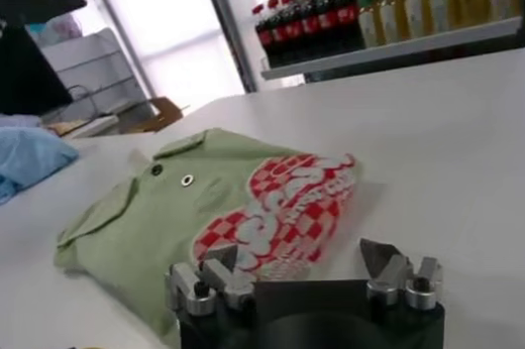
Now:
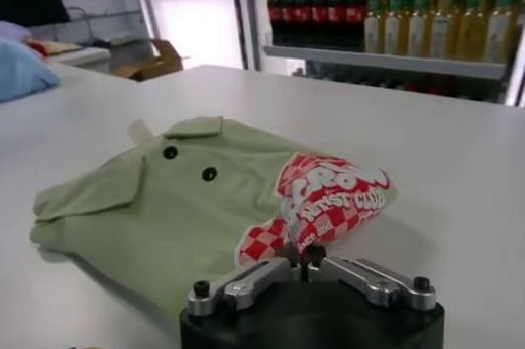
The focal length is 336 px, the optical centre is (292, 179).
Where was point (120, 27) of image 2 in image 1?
[118, 96]
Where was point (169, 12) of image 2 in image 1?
[160, 69]
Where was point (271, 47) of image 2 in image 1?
[269, 71]
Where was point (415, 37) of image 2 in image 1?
[414, 18]
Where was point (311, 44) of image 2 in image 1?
[308, 57]
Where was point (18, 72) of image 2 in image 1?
[39, 154]
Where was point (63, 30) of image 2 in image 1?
[66, 112]
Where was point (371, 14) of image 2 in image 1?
[363, 9]
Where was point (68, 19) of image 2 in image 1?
[71, 99]
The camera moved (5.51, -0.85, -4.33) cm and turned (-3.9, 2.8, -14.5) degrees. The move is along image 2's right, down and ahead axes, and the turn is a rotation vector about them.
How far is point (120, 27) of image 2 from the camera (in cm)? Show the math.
Match in image 1: (118, 96)
Lens distortion: small
With the camera's turn undone = (118, 96) rotated by (3.9, -2.8, 14.5) degrees = (123, 23)
Disparity in y = 23 − 27 = -4 px, too small to triangulate
Depth ≈ 291.7 cm
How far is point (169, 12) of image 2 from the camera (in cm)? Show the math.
Match in image 1: (160, 69)
Lens distortion: small
With the camera's turn undone = (160, 69) rotated by (3.9, -2.8, 14.5) degrees = (173, 7)
Disparity in y = 7 − 12 = -5 px, too small to triangulate
Depth ≈ 268.6 cm
